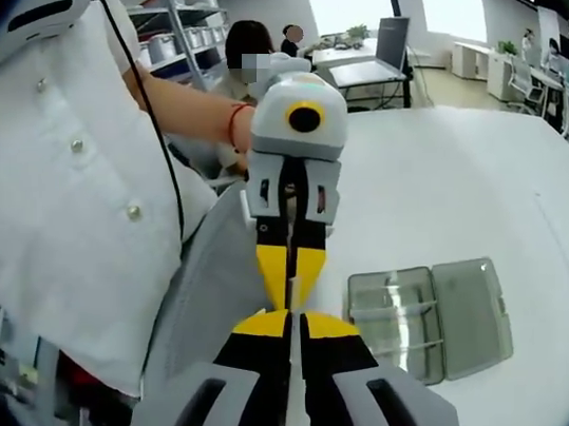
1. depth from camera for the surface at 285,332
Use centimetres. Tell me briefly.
Somewhere near 8.6 centimetres.
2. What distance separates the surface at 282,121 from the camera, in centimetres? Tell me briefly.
About 15.1 centimetres.
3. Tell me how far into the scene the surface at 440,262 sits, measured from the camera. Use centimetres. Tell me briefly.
Approximately 28.6 centimetres.
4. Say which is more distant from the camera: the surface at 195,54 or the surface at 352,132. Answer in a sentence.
I'd go with the surface at 195,54.
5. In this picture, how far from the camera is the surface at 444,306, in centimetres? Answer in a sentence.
I'd estimate 21.8 centimetres.
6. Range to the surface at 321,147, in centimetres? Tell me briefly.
Depth: 17.1 centimetres.
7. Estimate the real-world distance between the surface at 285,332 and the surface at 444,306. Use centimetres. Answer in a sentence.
It's about 25.7 centimetres.
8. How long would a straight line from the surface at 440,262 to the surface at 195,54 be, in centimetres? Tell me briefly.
roughly 278.6 centimetres
